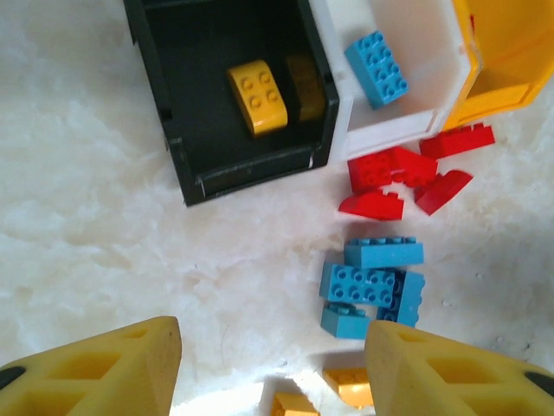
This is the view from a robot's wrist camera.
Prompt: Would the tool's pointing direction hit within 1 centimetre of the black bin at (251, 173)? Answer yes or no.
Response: No.

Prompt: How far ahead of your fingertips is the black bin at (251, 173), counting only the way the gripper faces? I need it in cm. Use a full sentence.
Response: Along the gripper's pointing direction, the black bin at (251, 173) lies ahead of the fingertips by 17.7 centimetres.

